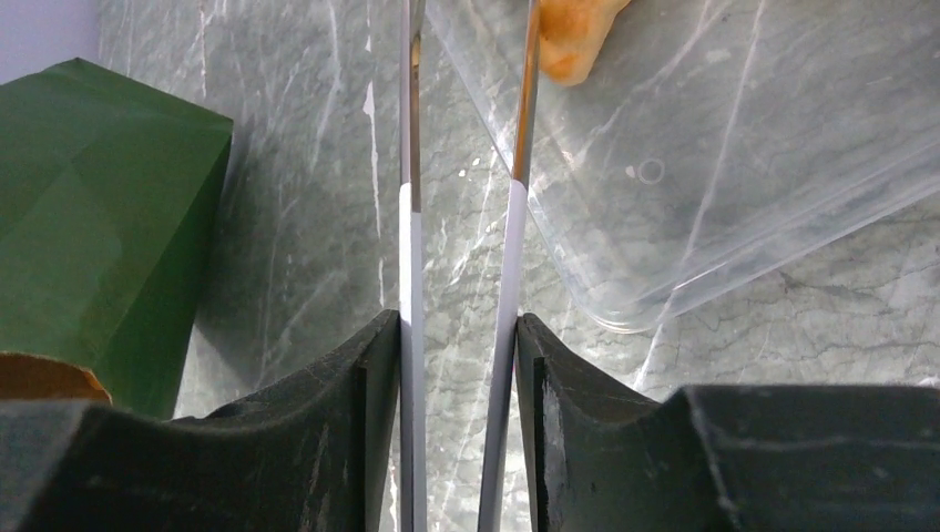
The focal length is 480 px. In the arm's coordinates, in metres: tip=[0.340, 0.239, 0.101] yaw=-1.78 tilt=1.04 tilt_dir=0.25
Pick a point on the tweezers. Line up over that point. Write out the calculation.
Tweezers: at (510, 276)
Where the gripper would land: (586, 306)
Offset right in the picture ≈ 0.016 m (measured in the arm's xy plane; from this camera angle, the point appears left of the landing spot)
Offset up in the picture ≈ 0.016 m
Picture right, in the arm's axes = (cos(yaw), sin(yaw)) = (cos(-1.78), sin(-1.78)) = (-0.208, -0.978)
Picture up, in the arm's axes = (-sin(yaw), cos(yaw)) = (0.978, -0.208)
Move = offset right · picture right + offset up · picture up = 0.016 · (-0.208, -0.978) + 0.016 · (0.978, -0.208) = (0.012, -0.019) m
Target = tip + move = (0.340, 0.239) + (0.012, -0.019) = (0.352, 0.220) m
Distance to move = √(0.012² + (-0.019)²) = 0.022 m
Lined up to begin with (within 0.02 m)? 0.022 ≥ 0.02, so no
